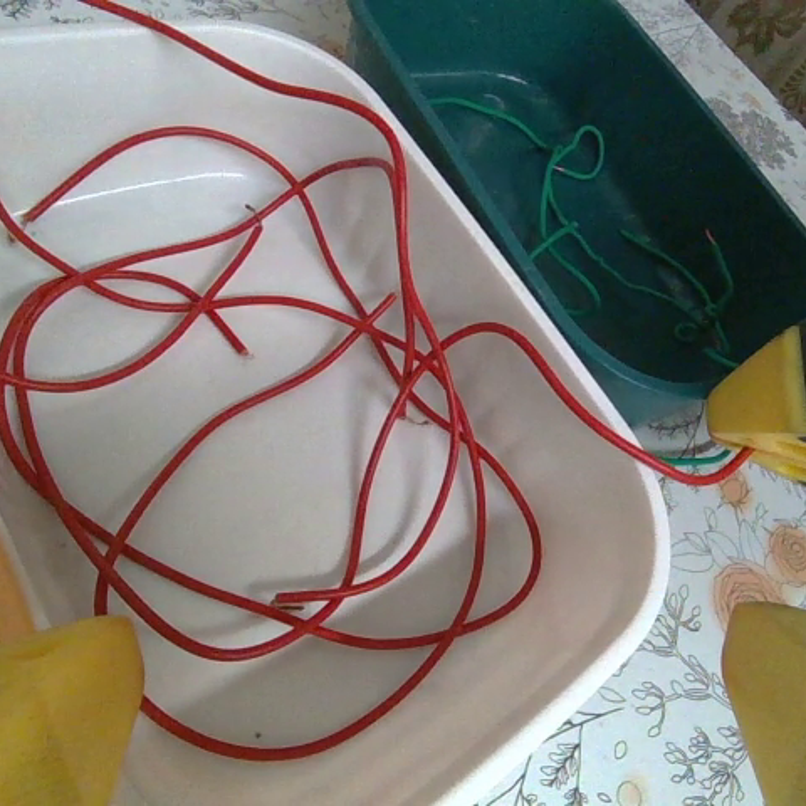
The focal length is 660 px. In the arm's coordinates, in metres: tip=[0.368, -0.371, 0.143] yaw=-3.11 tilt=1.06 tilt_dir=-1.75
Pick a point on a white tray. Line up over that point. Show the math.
White tray: at (254, 519)
Where the gripper would land: (290, 730)
Error right in the picture ≈ -0.018 m
Error up in the picture ≈ 0.061 m
Picture right, in the arm's axes = (cos(yaw), sin(yaw)) = (cos(-3.11), sin(-3.11)) = (-1.000, -0.032)
Picture up, in the arm's axes = (-sin(yaw), cos(yaw)) = (0.032, -1.000)
Move = error right · picture right + error up · picture up = -0.018 · (-1.000, -0.032) + 0.061 · (0.032, -1.000) = (0.020, -0.060) m
Goal = tip + move = (0.368, -0.371) + (0.020, -0.060) = (0.388, -0.431) m
Length of the move = √(0.020² + (-0.060)²) = 0.063 m
Already lined up (within 0.02 m)? 0.063 ≥ 0.02, so no
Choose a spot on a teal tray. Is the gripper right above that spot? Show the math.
Teal tray: at (565, 66)
Where the gripper would land: (290, 730)
Error right in the picture ≈ 0.111 m
Error up in the picture ≈ 0.324 m
Picture right, in the arm's axes = (cos(yaw), sin(yaw)) = (cos(-3.11), sin(-3.11)) = (-1.000, -0.032)
Picture up, in the arm's axes = (-sin(yaw), cos(yaw)) = (0.032, -1.000)
Move = error right · picture right + error up · picture up = 0.111 · (-1.000, -0.032) + 0.324 · (0.032, -1.000) = (-0.101, -0.328) m
Goal = tip + move = (0.368, -0.371) + (-0.101, -0.328) = (0.267, -0.699) m
Length of the move = √((-0.101)² + (-0.328)²) = 0.343 m
Lined up (within 0.02 m)? 0.343 ≥ 0.02, so no
